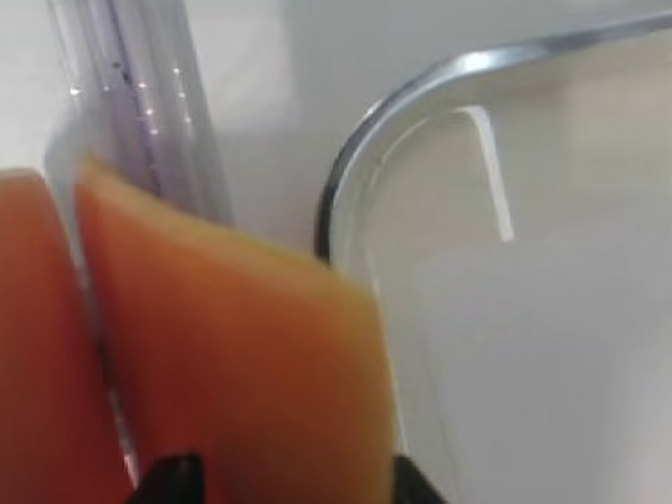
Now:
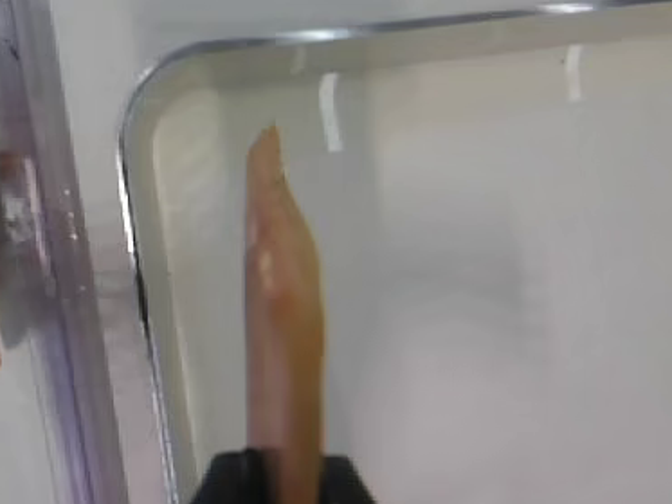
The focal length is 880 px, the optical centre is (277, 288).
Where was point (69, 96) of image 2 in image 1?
[227, 146]
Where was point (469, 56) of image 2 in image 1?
out of view
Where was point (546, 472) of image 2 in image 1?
out of view
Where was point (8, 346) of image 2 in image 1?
out of view
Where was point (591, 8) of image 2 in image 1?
out of view
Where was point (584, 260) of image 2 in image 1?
out of view
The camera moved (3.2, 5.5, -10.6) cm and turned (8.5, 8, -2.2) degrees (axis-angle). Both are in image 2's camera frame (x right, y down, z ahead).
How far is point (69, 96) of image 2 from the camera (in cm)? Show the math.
In image 1: (227, 146)
Lens distortion: small
Corrected for the turn = (227, 146) rotated by (-8.5, -8, 2.2) degrees = (106, 272)
Shift in y = 272 - 96 = 176 px
Pixels from centre = 272 - 288 = -16 px
Depth = (focal length · move down - pixels from centre · move ahead) / shift = (880 · 5.5 - (-16) · (-10.6)) / 176 = (4840 - 169.6) / 176 = 4670.4 / 176 = 26.5 cm
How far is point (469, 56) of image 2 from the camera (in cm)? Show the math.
In image 1: out of view, so can't triangulate
Depth ≈ 28.4 cm
